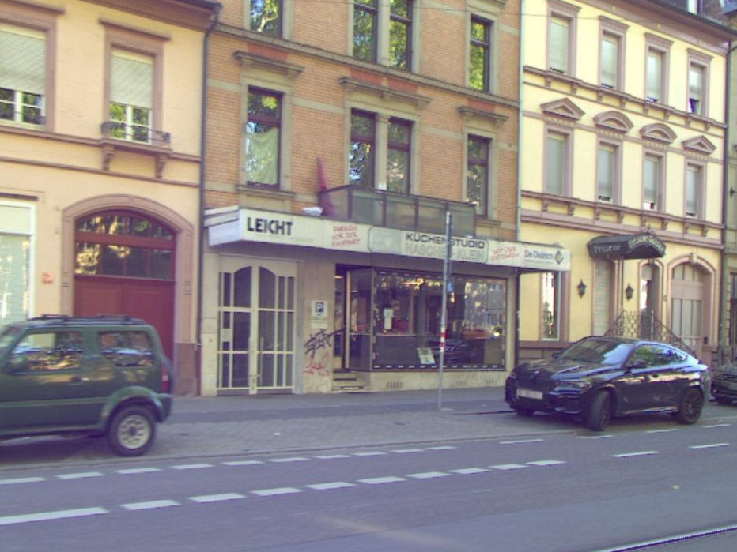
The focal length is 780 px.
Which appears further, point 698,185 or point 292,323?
point 698,185

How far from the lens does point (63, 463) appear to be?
8.45m

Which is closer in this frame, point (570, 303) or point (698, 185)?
point (570, 303)

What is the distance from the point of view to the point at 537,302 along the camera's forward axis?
24.6 metres

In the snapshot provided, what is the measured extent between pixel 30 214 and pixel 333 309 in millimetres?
10962

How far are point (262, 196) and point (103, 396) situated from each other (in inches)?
375

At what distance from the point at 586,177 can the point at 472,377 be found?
7.82 metres

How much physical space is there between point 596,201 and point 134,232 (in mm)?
15823

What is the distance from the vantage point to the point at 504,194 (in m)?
23.8

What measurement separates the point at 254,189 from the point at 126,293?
3.85 m

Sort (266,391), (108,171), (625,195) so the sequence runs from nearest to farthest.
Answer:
(108,171) < (266,391) < (625,195)

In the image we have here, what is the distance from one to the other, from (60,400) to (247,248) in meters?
9.22

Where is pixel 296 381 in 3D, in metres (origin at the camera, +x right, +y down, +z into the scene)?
(-1.76, 2.45, 18.81)

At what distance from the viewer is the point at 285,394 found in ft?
54.5

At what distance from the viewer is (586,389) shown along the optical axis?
15250mm

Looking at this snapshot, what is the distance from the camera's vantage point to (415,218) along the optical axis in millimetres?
20721

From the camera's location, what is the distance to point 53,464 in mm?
8441

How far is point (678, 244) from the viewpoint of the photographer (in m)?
29.4

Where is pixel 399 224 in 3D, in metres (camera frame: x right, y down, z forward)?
(0.68, -1.14, 18.57)

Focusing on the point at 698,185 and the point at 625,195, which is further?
the point at 698,185

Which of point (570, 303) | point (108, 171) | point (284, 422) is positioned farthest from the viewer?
point (570, 303)

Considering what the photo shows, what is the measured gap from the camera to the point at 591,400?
15.3 meters

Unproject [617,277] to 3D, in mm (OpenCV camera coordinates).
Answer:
(8074, 88, 27021)
